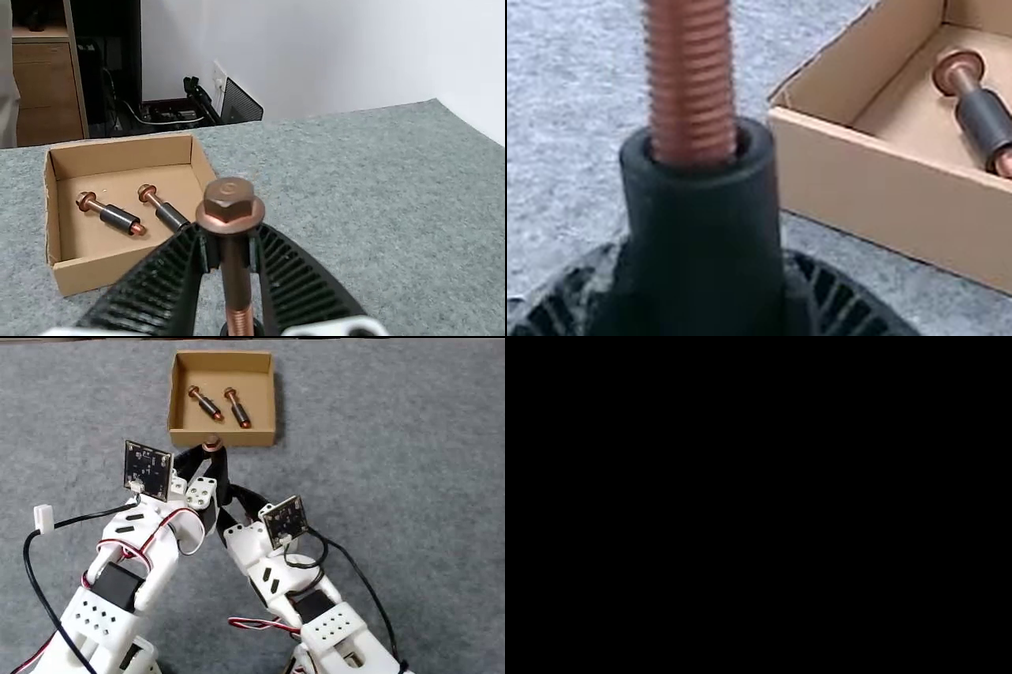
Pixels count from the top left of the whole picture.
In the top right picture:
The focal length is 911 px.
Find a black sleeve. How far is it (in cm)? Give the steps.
Position in the image: (705, 270)
Edge pixels: (619, 276), (783, 263)
Apparent size = √((783 - 619)² + (276 - 263)²) = 165 px
True size ≈ 2.2 cm
Distance from the camera = focal length × true size / apparent size = 911 × 2.2 / 165 = 12.1 cm
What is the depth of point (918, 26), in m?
0.375
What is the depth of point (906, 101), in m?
0.352
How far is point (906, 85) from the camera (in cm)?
36.1
